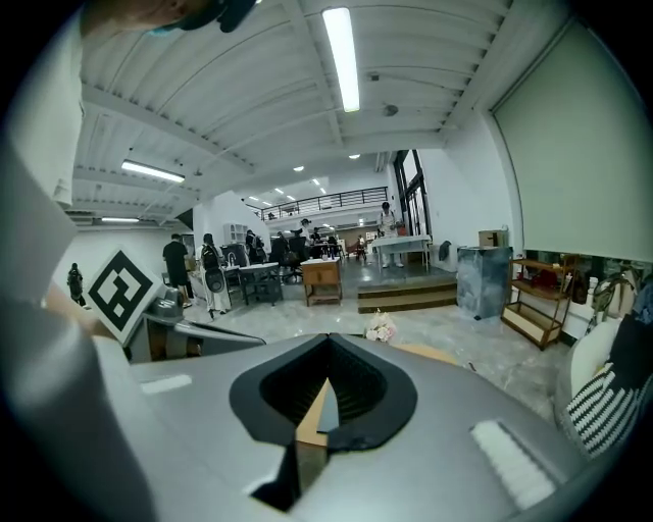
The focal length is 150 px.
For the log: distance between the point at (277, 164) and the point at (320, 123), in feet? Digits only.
3.9
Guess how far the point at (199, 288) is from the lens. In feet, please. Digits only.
9.4
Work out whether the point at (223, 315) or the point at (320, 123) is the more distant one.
point at (223, 315)
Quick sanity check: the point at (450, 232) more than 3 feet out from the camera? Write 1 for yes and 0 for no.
1
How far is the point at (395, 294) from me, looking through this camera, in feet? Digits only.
7.2
